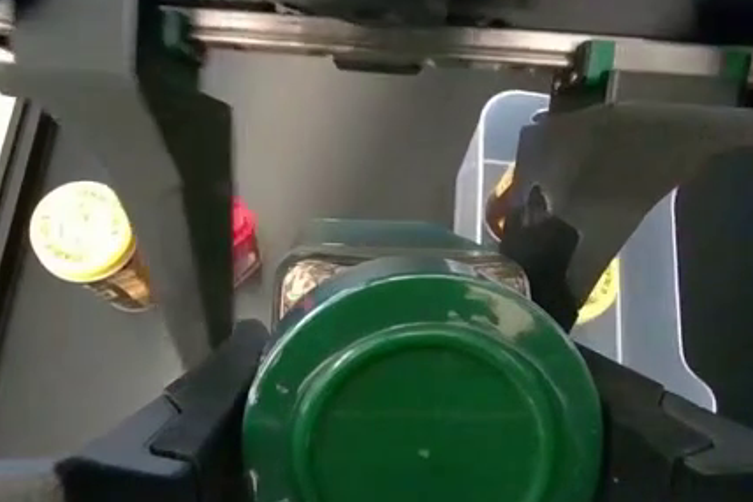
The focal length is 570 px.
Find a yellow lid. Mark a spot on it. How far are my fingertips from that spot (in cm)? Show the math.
Where the fingertips would meet: pixel (390, 350), depth ~ 11.0 cm
Yellow lid: pixel (80, 229), depth ~ 28.0 cm
Ahead = object depth - fingertip depth = 28.0 - 11.0 = 17.0 cm
Right of the fingertips ~ -13.7 cm
Down from the fingertips ~ -2.9 cm
Distance = sqrt(ahead**2 + right**2 + down**2) = sqrt(17.0**2 + (-13.7)**2 + (-2.9)**2) = 22.0 cm
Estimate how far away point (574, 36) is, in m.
0.105
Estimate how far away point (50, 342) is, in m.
0.371
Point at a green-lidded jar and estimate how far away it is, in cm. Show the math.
Position in the image: (424, 420)
Edge pixels: (247, 409), (599, 409)
Apparent size = 599 - 247 = 352 px
True size ~ 4.3 cm
Distance from the camera = focal length * true size / apparent size = 570 * 4.3 / 352 = 7.0 cm
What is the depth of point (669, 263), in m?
0.356
